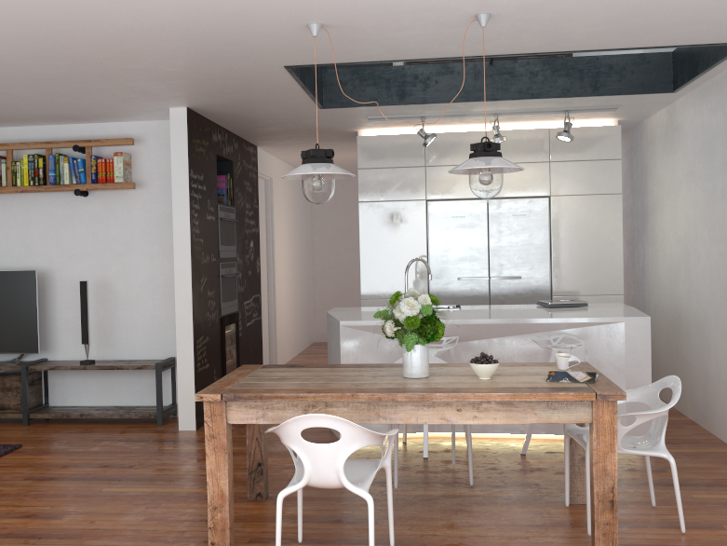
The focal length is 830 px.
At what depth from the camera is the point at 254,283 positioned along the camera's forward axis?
27.9ft

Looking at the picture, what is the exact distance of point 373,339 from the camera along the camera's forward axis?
5.88 m

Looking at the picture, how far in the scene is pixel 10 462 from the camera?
18.0 ft

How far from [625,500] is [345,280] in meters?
8.21

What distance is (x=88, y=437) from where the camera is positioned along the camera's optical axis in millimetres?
6221

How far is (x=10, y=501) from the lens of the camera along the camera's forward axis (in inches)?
181

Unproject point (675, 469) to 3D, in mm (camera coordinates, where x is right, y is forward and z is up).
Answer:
(1462, 3921, -919)

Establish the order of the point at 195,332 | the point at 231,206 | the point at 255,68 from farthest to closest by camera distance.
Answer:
the point at 231,206 > the point at 195,332 > the point at 255,68

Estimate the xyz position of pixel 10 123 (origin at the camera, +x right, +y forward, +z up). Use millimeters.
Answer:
(-2962, 6844, 1254)

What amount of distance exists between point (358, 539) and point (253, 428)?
95 centimetres

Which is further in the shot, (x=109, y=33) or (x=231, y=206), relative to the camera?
(x=231, y=206)

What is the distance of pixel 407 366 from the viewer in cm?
407

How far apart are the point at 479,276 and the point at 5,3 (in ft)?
16.4

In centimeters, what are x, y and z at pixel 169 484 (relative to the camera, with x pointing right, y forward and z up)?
(-116, 492, -126)

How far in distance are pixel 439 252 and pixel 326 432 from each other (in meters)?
2.25

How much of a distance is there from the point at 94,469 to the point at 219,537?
185 cm

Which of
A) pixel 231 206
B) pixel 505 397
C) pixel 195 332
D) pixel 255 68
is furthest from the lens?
pixel 231 206

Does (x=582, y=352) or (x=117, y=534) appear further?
(x=582, y=352)

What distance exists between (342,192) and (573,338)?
23.5ft

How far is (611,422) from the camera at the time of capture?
361 centimetres

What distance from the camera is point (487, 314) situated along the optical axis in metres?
5.99

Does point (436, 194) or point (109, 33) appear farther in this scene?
point (436, 194)

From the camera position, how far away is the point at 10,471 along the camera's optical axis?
5256mm
